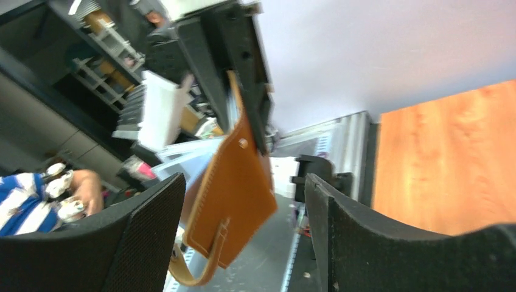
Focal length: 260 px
What's the distance between the gripper's fingertips and the leather at pixel (x=235, y=206)? Reply in plain English.
The fingertips are 1.7 inches from the leather at pixel (x=235, y=206).
